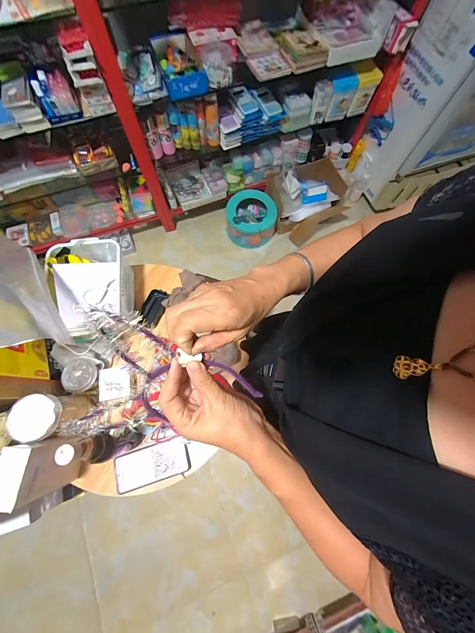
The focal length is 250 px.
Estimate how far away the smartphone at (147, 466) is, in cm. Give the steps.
Edge pixels: (115, 476), (188, 452)
Physical size across the view ~ 17.8 cm
Apparent size = sqrt((188 - 115)**2 + (476 - 452)**2) = 77 px
Depth = focal length * physical size / apparent size = 250 * 17.8 / 77 = 57.8 cm
